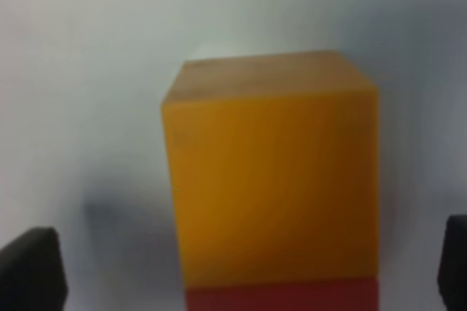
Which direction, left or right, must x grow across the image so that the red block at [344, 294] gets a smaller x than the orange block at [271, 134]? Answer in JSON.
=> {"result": "left"}
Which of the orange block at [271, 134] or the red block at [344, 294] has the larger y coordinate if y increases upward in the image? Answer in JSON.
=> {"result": "the orange block"}
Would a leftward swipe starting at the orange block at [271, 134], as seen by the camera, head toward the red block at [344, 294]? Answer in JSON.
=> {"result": "no"}
